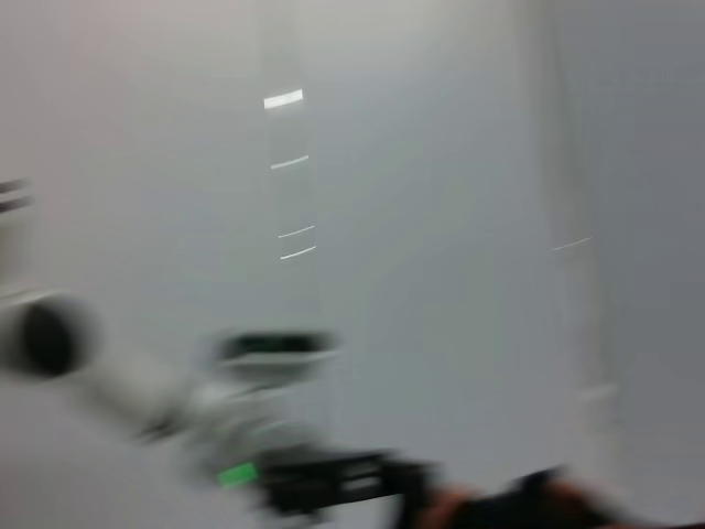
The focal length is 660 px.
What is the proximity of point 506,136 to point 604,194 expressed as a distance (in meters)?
0.161

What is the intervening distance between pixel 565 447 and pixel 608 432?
0.067m

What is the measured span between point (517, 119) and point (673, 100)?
22.8 cm

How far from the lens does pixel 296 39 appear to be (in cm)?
91.1

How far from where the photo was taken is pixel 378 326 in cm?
88.2

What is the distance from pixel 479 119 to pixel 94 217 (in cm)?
53.9

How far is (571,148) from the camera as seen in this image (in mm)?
954

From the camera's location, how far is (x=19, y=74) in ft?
2.696

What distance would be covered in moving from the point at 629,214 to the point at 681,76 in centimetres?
18.3

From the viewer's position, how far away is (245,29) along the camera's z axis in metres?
0.896

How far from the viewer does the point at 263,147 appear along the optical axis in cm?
88.0

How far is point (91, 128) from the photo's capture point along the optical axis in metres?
0.833

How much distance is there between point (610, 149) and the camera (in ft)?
2.944

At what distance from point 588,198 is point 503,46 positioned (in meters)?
0.256

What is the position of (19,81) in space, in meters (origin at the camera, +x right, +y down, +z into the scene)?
(-0.415, -0.226, 0.821)

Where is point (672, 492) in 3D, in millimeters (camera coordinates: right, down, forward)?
(406, 293, 874)

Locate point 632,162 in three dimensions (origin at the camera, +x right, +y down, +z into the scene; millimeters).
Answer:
(353, -134, 869)

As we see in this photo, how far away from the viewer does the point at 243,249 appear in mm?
855
